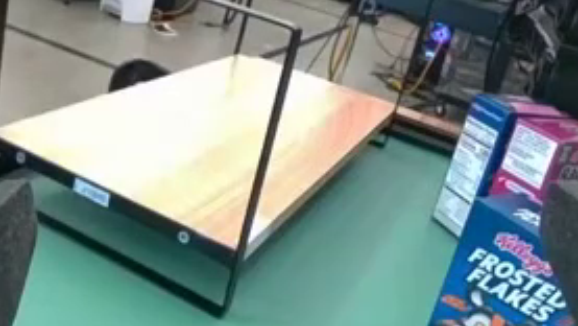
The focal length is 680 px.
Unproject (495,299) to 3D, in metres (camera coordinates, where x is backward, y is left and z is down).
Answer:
(-0.332, -0.095, 0.063)

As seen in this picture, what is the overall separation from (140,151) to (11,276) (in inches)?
14.44

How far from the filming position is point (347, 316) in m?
0.437

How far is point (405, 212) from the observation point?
60.6 centimetres

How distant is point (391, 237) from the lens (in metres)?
0.555

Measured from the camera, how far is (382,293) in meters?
0.475

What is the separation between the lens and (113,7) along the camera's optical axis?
3721mm

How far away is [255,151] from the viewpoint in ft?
1.683

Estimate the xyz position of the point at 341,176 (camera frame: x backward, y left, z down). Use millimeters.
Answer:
(-643, -47, 11)

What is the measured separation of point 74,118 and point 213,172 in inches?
4.50

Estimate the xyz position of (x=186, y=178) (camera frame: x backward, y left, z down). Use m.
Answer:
(-0.437, 0.067, 0.010)

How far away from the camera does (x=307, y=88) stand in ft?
2.363

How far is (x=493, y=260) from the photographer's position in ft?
1.081

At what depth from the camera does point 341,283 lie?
472 mm

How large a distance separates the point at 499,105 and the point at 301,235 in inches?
7.33

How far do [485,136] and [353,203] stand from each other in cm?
12.2
